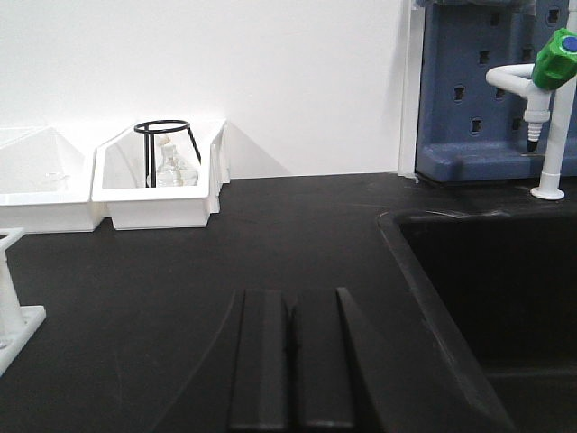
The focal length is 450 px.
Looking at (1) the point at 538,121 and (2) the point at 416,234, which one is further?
(2) the point at 416,234

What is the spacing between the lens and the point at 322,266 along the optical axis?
0.52 metres

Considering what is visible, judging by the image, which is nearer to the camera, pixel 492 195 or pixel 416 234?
pixel 416 234

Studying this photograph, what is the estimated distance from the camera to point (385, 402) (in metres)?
0.07

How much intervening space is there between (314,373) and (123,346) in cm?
36.4

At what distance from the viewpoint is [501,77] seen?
56.2 cm

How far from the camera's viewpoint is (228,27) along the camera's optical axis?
743 mm

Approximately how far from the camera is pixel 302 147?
81.9cm

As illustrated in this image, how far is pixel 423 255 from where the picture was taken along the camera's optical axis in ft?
2.12

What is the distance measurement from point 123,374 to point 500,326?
562 mm

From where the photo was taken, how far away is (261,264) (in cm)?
52.6

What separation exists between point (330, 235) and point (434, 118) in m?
0.32

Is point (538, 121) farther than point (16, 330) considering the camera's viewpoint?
Yes

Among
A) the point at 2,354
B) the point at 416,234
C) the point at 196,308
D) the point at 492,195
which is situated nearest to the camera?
the point at 2,354

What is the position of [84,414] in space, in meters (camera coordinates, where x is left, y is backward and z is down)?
(0.150, -0.331, 0.156)

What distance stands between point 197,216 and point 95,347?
25.4 centimetres

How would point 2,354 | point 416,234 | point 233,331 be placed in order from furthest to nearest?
point 416,234, point 2,354, point 233,331

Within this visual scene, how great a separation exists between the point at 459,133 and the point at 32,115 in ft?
2.44

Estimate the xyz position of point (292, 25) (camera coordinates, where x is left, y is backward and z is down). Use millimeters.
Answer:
(-5, -744, -292)

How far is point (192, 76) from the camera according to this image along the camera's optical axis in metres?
0.77

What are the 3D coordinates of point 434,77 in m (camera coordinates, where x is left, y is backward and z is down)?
(-0.239, -0.745, -0.207)

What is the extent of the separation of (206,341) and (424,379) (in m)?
0.35

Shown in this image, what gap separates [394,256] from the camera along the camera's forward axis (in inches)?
20.96
